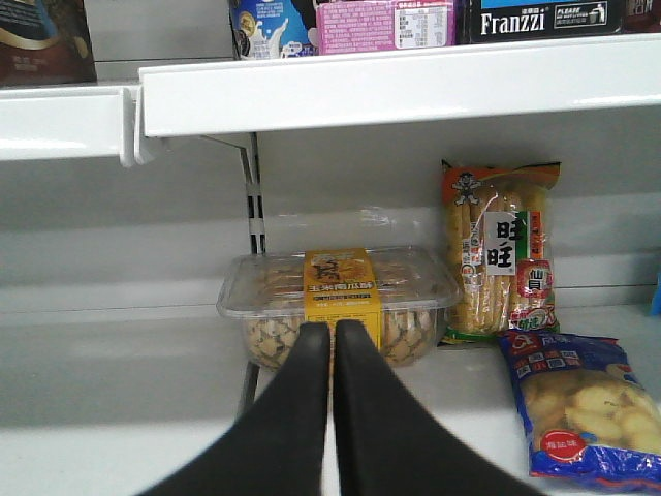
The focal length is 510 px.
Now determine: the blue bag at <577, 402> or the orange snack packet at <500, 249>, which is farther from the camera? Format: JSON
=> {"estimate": "orange snack packet"}
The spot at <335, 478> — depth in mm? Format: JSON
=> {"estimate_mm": 396}
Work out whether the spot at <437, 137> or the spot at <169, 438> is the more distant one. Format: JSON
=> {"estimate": "spot at <437, 137>"}
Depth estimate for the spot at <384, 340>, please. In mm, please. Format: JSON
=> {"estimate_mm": 504}
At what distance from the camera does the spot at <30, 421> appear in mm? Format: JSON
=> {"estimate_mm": 491}
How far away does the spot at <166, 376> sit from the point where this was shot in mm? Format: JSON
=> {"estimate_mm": 549}
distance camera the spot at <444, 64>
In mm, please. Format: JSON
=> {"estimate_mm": 224}
